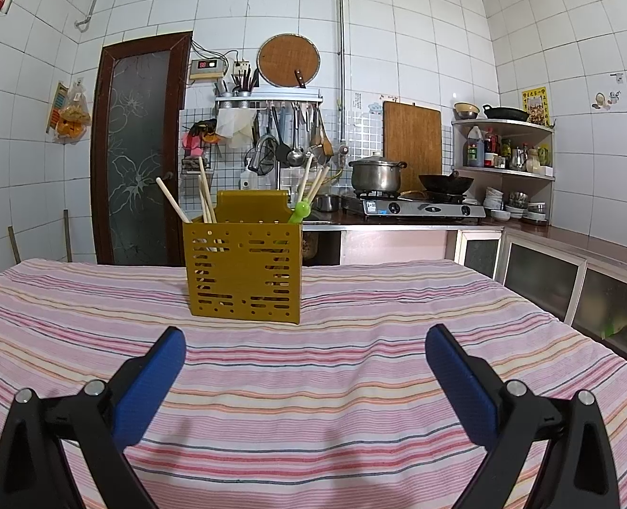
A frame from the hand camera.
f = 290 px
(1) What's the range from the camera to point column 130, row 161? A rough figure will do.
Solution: 145 centimeters
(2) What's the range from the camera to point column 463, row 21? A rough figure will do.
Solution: 154 centimeters
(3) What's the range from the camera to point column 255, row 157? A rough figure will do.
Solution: 148 centimeters
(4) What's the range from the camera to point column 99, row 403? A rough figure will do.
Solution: 5 centimeters
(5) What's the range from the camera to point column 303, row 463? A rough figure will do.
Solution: 16 centimeters
